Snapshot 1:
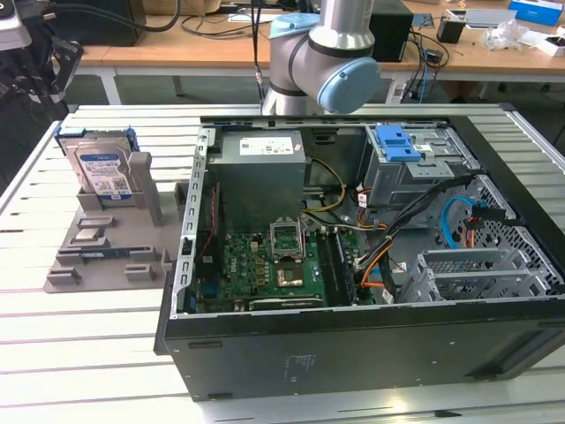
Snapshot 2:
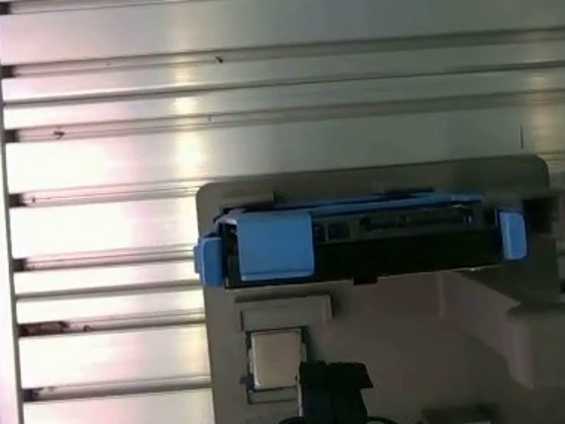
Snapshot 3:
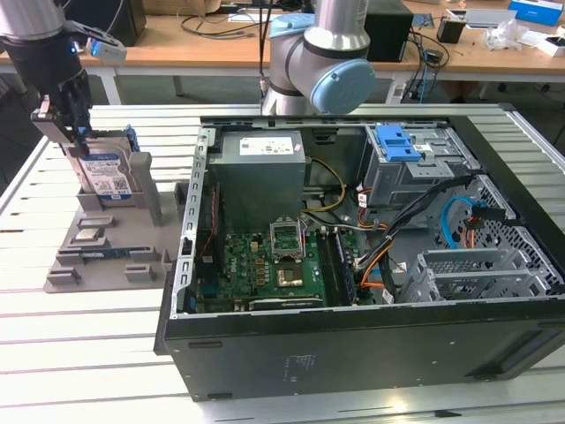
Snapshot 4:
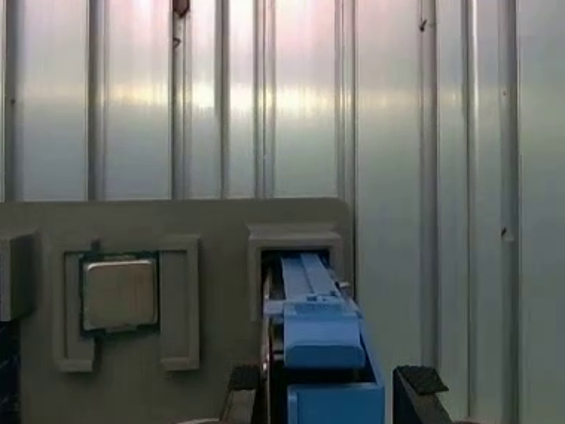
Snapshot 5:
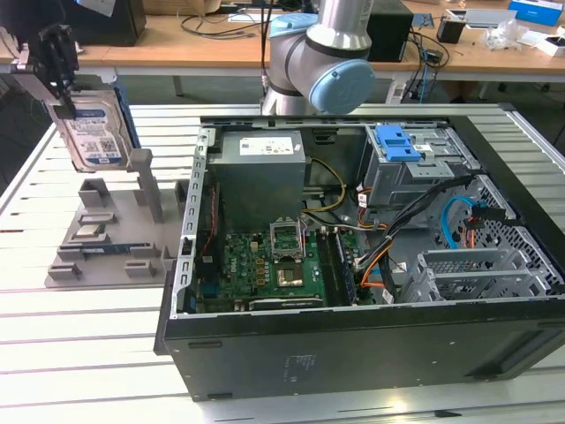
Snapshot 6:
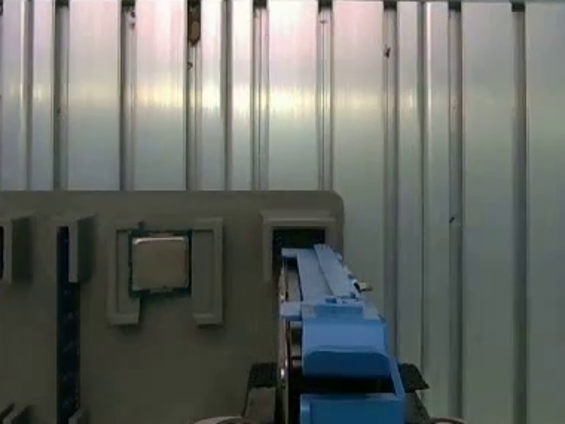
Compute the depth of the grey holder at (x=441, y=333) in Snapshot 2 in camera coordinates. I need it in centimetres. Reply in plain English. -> The grey holder at (x=441, y=333) in Snapshot 2 lies at roughly 36.4 cm from the camera.
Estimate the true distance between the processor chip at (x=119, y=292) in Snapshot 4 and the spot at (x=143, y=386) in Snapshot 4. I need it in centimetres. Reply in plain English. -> Between the processor chip at (x=119, y=292) in Snapshot 4 and the spot at (x=143, y=386) in Snapshot 4, the distance is 4.7 cm.
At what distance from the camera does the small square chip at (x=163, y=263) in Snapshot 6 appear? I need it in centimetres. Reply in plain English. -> Measured from the camera, the small square chip at (x=163, y=263) in Snapshot 6 is 34.3 cm away.
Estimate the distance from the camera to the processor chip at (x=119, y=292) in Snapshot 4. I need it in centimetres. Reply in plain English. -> The processor chip at (x=119, y=292) in Snapshot 4 appears at a camera distance of 26.9 cm.
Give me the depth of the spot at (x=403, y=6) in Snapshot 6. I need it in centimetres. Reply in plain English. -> The z-distance from the camera to the spot at (x=403, y=6) in Snapshot 6 is 35.1 cm.
